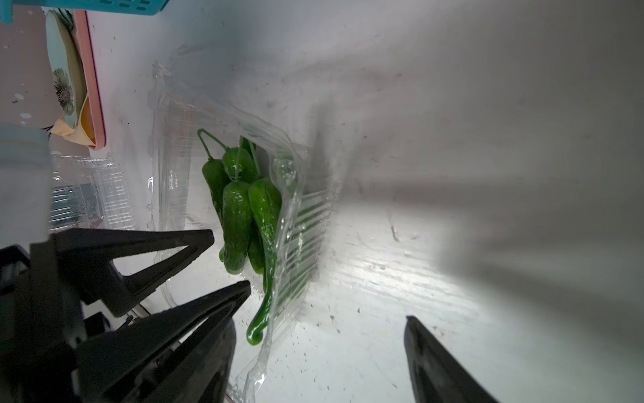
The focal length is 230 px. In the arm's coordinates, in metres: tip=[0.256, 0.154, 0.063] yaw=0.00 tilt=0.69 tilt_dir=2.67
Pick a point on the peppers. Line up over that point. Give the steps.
Peppers: pixel (240, 217)
Where the gripper would land: (374, 275)
Offset right in the picture ~ -0.074 m
Offset up in the picture ~ 0.032 m
Picture right, in the arm's axes = (cos(yaw), sin(yaw)) = (cos(0.00), sin(0.00)) = (1.000, 0.000)
Picture up, in the arm's axes = (-sin(yaw), cos(yaw)) = (0.000, 1.000)
Move = offset right * picture right + offset up * picture up = -0.074 * (1.000, 0.000) + 0.032 * (0.000, 1.000) = (-0.074, 0.032) m
Target = tip + move = (0.256, 0.154) + (-0.074, 0.032) = (0.182, 0.186) m
Length of the move = sqrt((-0.074)**2 + 0.032**2) = 0.081 m
Lined up already (within 0.02 m)? 0.081 >= 0.02, so no
